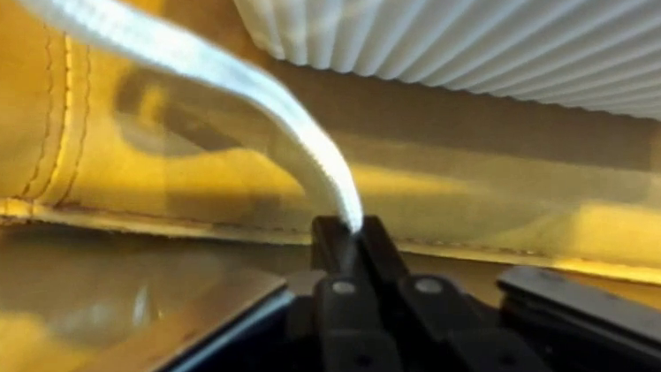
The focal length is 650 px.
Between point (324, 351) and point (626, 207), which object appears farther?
point (626, 207)

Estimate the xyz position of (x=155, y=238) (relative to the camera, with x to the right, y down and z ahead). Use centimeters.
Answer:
(-5.3, 1.6, 19.0)

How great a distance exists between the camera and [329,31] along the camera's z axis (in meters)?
0.15

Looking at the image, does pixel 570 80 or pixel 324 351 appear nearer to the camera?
pixel 324 351

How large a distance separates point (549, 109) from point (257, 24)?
93 millimetres

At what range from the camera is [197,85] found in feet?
0.57

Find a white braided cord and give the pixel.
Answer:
[170,47]

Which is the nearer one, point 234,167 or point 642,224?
point 234,167

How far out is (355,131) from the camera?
0.630ft

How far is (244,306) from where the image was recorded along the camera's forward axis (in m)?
0.12

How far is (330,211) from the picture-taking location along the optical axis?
0.19 metres

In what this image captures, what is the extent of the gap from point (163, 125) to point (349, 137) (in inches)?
2.14

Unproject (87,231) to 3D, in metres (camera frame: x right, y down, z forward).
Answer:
(-0.071, 0.013, 0.183)

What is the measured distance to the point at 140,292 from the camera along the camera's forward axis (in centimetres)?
18.4

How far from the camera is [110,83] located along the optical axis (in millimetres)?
163

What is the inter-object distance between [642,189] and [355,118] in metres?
0.09

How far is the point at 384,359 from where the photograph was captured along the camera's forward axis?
0.10 m

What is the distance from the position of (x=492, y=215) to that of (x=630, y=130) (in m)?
0.05
